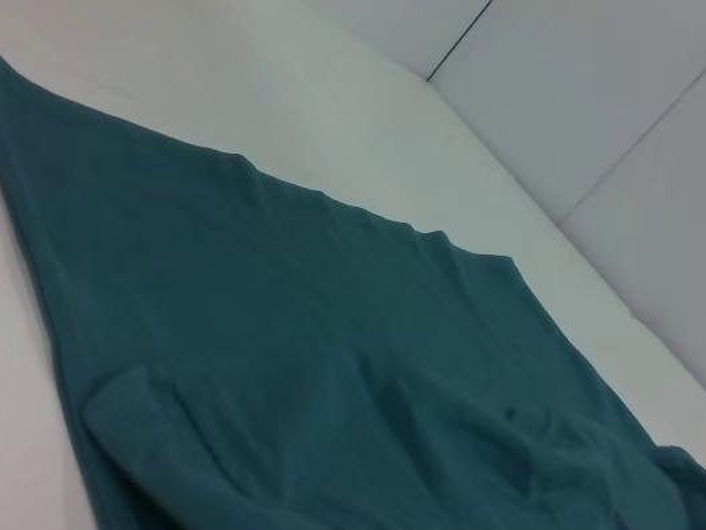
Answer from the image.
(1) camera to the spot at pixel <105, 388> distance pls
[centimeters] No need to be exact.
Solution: approximately 30 cm
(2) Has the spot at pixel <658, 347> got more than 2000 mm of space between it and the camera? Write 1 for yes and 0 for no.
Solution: 0
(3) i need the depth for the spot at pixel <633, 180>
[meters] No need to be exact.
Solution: approximately 1.13 m
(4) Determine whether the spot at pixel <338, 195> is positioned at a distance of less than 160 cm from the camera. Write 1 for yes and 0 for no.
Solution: 1
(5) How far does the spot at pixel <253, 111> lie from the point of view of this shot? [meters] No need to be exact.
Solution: approximately 0.67 m
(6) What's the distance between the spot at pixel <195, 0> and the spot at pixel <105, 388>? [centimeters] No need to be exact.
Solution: approximately 62 cm
